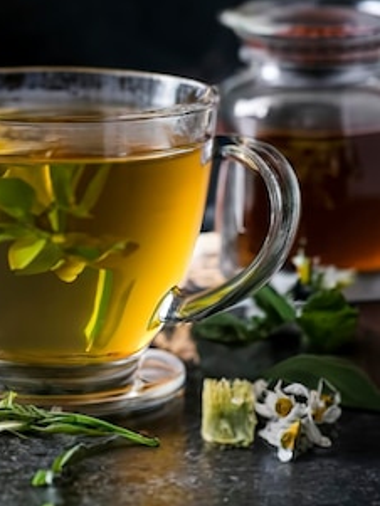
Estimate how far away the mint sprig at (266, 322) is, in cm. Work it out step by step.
Edges: (196, 327), (354, 338)
Physical size ≈ 5.3 cm
Apparent size = √((354 - 196)² + (338 - 327)²) = 158 px
Focal length ≈ 2320 px
Depth = focal length · physical size / apparent size = 2320 · 5.3 / 158 = 77.8 cm
